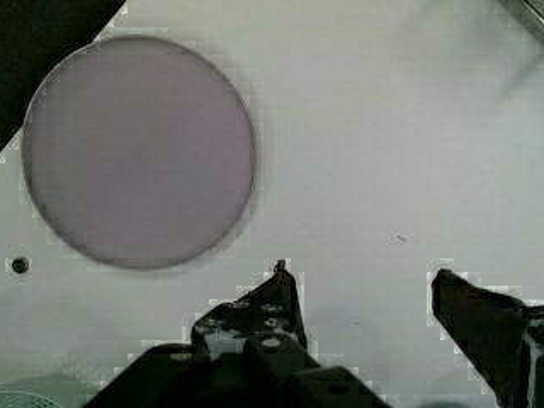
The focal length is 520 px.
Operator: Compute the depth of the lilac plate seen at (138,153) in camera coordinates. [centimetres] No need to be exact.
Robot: about 51 cm
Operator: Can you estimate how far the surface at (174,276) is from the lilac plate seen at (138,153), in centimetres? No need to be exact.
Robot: about 13 cm
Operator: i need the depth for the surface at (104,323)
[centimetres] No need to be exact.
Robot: about 54 cm
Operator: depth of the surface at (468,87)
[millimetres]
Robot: about 559 mm
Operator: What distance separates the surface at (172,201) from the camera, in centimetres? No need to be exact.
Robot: about 51 cm
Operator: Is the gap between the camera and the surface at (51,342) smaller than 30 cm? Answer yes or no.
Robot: no
